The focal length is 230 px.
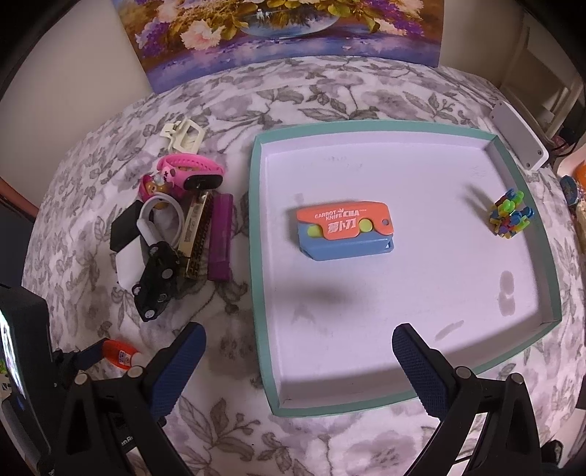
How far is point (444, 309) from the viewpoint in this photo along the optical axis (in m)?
0.15

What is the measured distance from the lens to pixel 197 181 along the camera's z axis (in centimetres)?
18.2

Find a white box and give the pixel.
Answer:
(519, 141)

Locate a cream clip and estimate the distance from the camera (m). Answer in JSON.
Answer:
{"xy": [182, 135], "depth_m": 0.209}

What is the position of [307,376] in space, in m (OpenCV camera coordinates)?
(0.008, 0.089, 0.153)

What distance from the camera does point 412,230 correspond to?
174 millimetres

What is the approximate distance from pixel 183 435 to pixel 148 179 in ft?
0.86

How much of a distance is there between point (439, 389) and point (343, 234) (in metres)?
0.12

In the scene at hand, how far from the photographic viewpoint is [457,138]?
185 mm

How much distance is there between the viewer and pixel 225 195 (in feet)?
0.65

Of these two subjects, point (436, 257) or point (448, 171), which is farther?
point (448, 171)

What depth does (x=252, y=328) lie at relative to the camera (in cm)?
17.0

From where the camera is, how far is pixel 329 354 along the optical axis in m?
0.16

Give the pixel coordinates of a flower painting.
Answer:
(289, 29)

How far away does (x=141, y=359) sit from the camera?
162 millimetres

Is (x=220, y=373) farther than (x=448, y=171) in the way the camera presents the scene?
No

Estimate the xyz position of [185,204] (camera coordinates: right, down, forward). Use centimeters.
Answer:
(-11.4, -5.5, 20.6)

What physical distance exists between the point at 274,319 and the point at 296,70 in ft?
1.20

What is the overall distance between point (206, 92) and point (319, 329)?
1.310 feet

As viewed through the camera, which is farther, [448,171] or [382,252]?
[448,171]

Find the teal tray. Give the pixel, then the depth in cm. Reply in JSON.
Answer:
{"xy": [258, 256], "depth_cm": 15.9}
